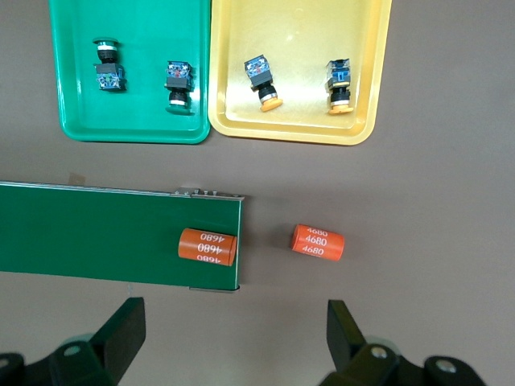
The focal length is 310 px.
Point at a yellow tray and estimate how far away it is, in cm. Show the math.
Pixel: (299, 34)
Endpoints: (210, 66), (381, 73)
Span in the image = √((381 − 210)² + (73 − 66)²) = 171 px
True span ≈ 26.4 cm
Distance = focal length × true span / span in the image = 310 × 26.4 / 171 = 47.9 cm
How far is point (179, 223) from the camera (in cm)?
49.3
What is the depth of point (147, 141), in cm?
51.8
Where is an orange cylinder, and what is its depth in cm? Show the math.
Pixel: (314, 241)
Endpoints: (293, 236), (342, 249)
Span in the image = √((342 − 293)² + (249 − 236)²) = 51 px
True span ≈ 8.6 cm
Distance = focal length × true span / span in the image = 310 × 8.6 / 51 = 52.3 cm
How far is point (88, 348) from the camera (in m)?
0.107
